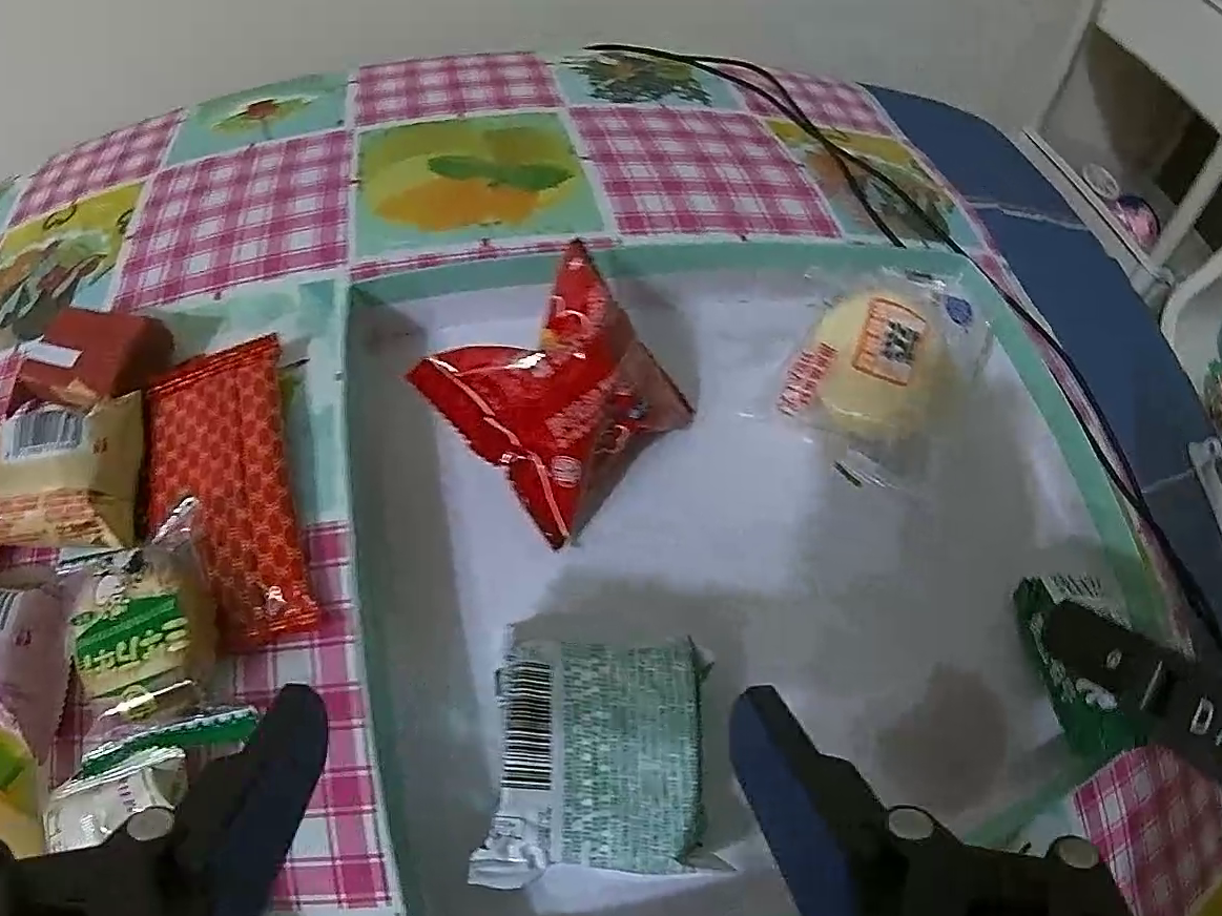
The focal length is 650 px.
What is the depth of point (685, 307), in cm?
25.1
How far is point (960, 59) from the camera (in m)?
0.36
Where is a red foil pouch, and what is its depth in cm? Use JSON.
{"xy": [559, 413], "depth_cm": 17.9}
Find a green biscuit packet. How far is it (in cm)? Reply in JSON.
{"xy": [600, 783], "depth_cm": 14.9}
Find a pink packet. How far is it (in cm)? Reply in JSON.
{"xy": [11, 668], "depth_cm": 15.6}
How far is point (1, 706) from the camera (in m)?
0.15
